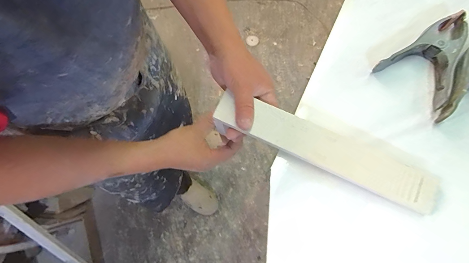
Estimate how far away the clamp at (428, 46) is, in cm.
37.8
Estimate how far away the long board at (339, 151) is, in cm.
33.9
